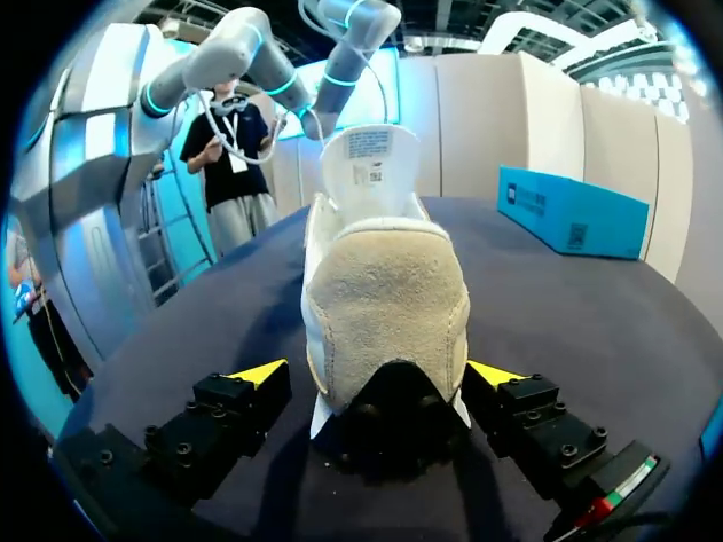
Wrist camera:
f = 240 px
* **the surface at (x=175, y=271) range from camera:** 1826 millimeters
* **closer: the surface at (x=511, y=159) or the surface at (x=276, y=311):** the surface at (x=276, y=311)
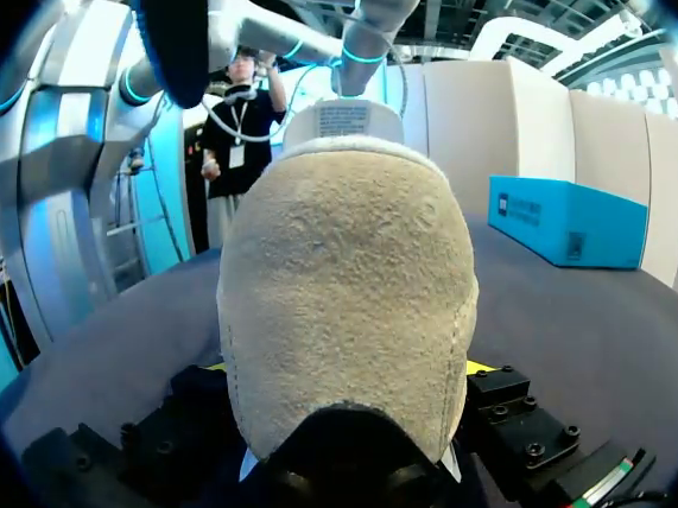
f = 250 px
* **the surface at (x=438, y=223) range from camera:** 60 millimeters
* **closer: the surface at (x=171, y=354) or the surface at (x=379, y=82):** the surface at (x=171, y=354)
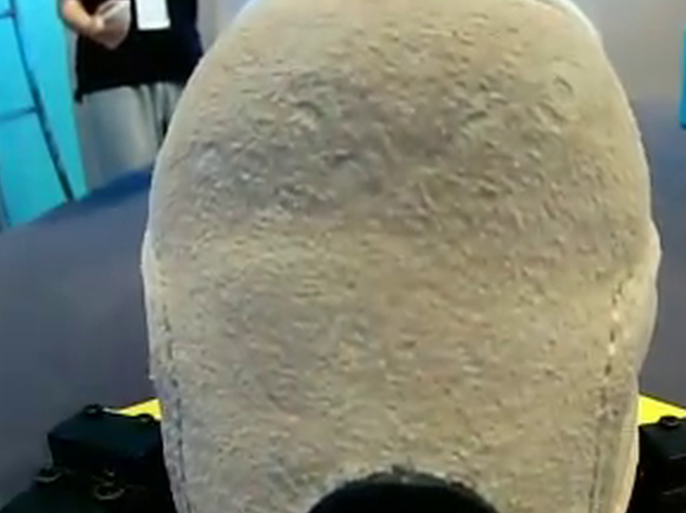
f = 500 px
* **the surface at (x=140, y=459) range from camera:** 76 millimeters
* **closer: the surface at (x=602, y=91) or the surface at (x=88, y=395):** the surface at (x=602, y=91)
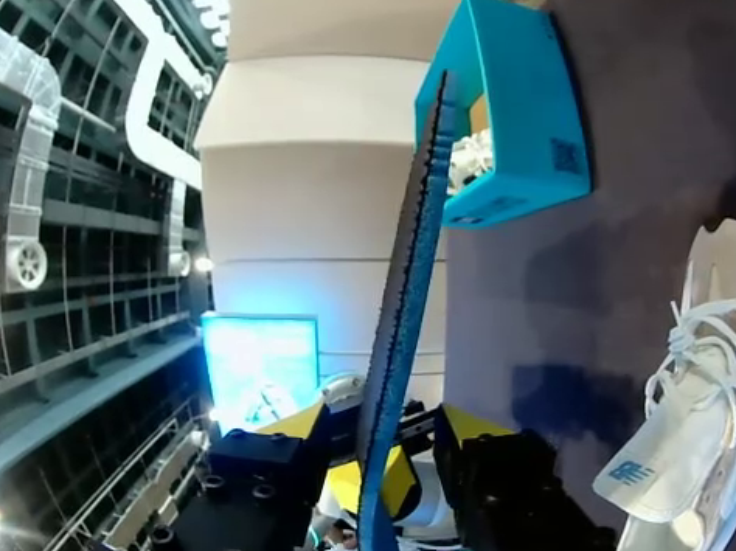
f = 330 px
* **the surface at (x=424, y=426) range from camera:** 220 millimeters
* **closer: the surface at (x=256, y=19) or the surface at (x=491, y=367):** the surface at (x=491, y=367)
